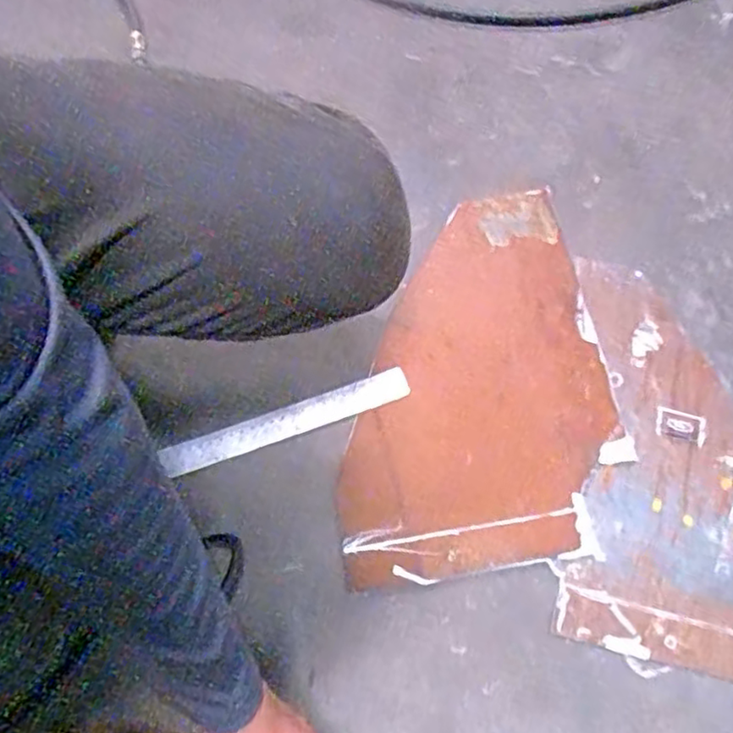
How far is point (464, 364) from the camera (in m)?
0.625
